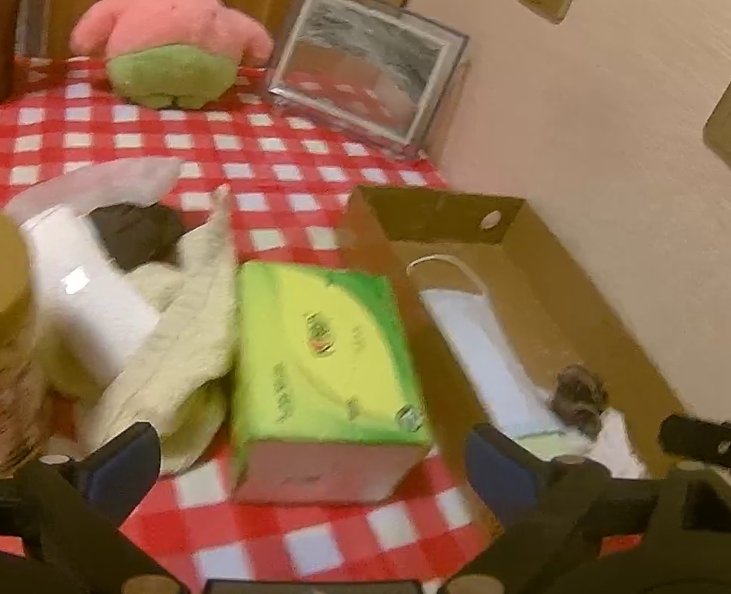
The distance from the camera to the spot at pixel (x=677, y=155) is 42.1 cm.
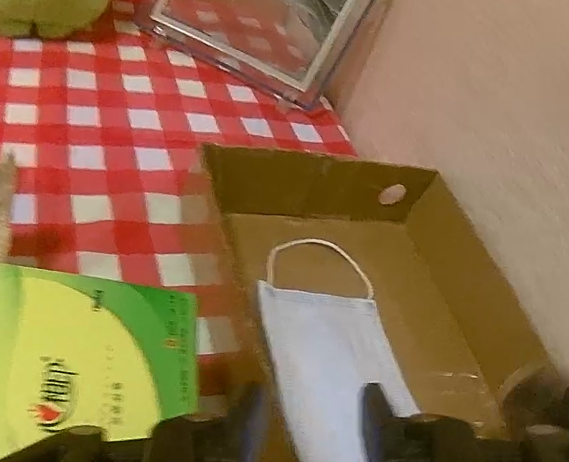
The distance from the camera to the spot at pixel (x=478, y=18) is 41.8 cm.
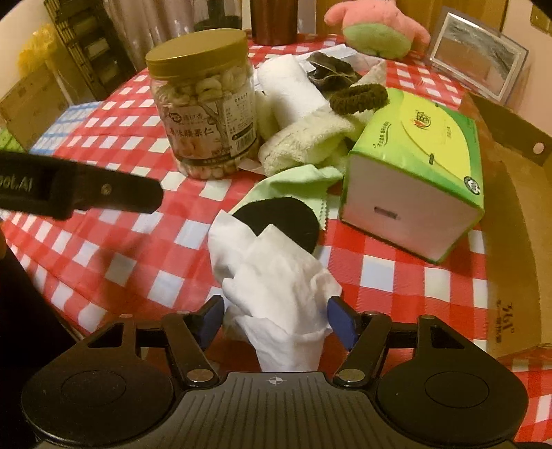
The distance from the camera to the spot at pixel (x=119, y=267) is 20.9 cm.
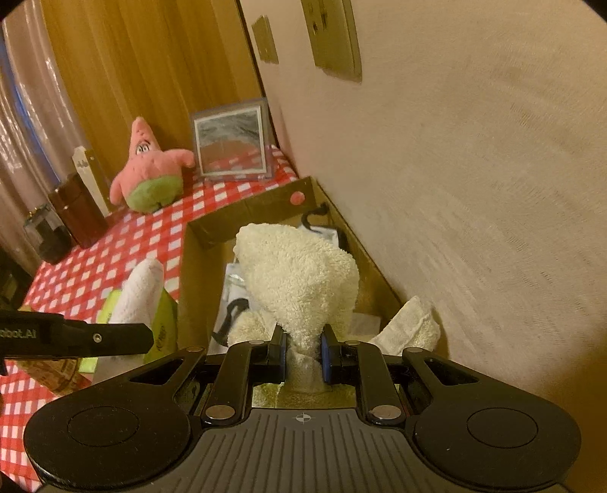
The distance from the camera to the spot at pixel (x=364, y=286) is 33.6 cm.
